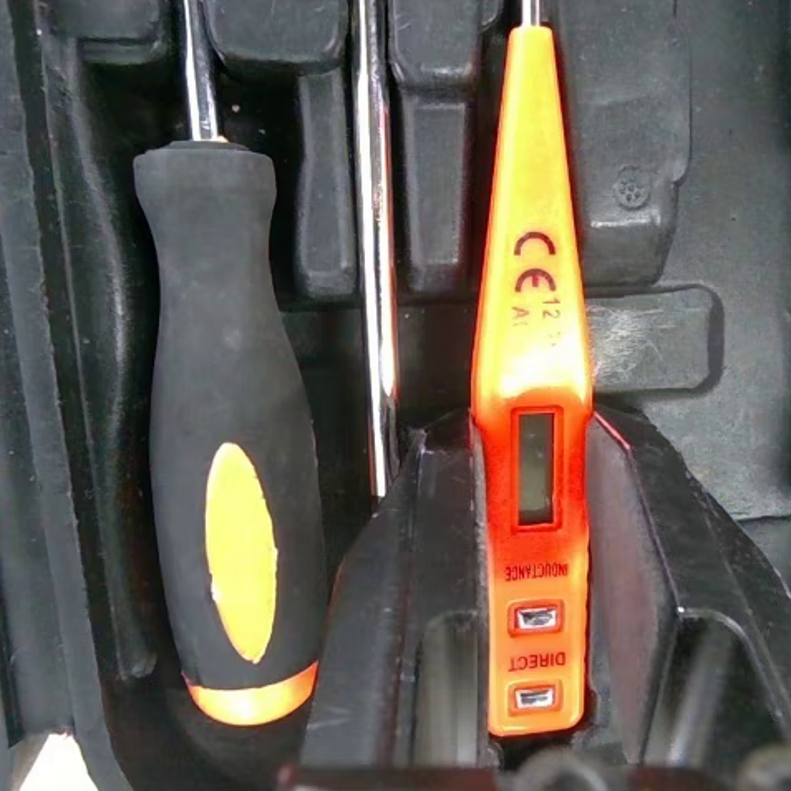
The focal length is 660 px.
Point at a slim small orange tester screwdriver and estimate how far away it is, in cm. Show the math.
Pixel: (531, 385)
Edges: (475, 365), (591, 365)
Apparent size = 591 − 475 = 116 px
Actual size ≈ 1.6 cm
Depth = focal length × actual size ÷ apparent size = 660 × 1.6 ÷ 116 = 9.1 cm
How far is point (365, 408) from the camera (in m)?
0.100
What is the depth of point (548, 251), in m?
0.089
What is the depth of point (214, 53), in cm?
8.7
